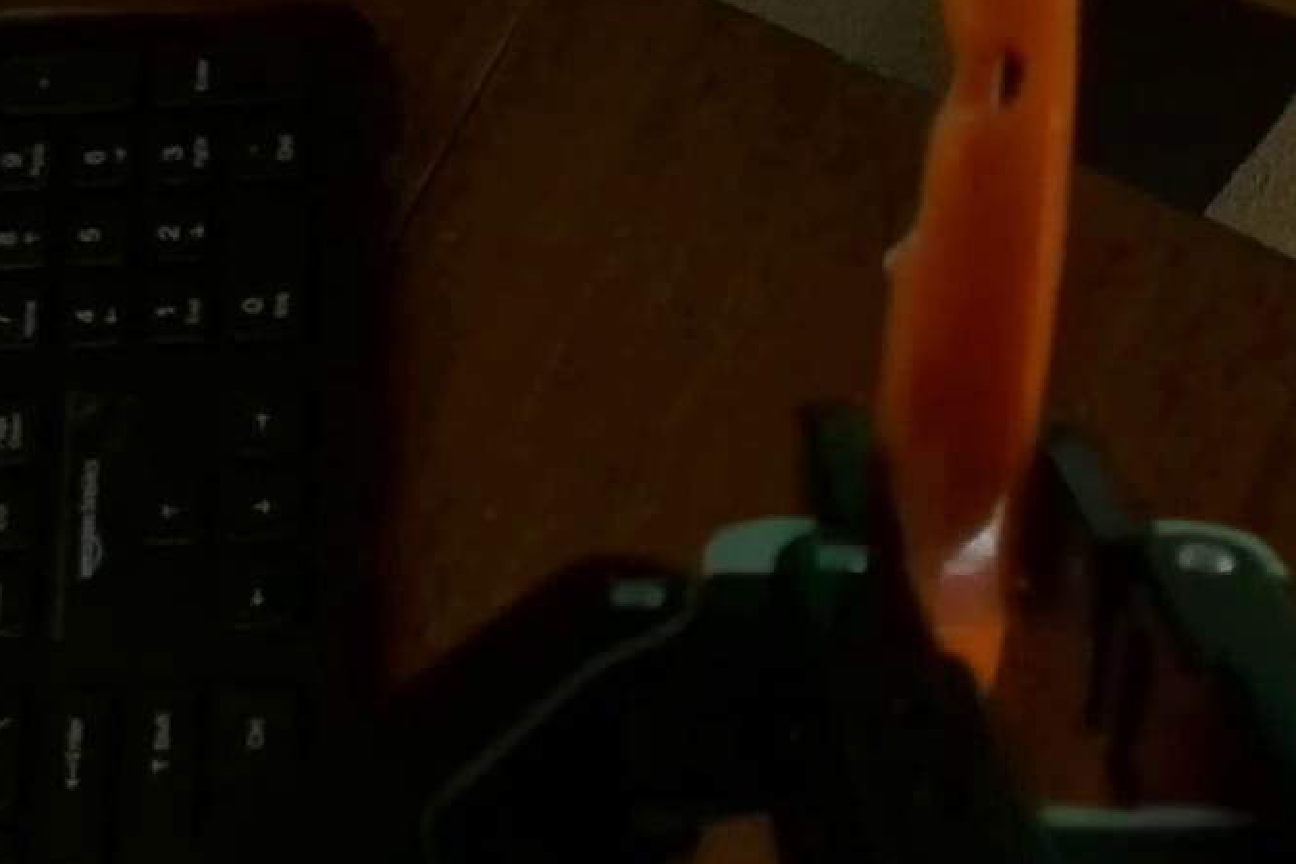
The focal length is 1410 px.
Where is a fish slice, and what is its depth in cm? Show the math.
Position in the image: (1000, 212)
Opposite edges: (886, 304), (1056, 326)
Apparent size = sqrt((1056 - 886)^2 + (326 - 304)^2) = 171 px
Actual size ≈ 1.9 cm
Distance = focal length * actual size / apparent size = 1410 * 1.9 / 171 = 15.7 cm
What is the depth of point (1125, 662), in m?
0.130
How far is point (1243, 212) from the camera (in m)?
1.044
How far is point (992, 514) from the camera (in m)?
0.156
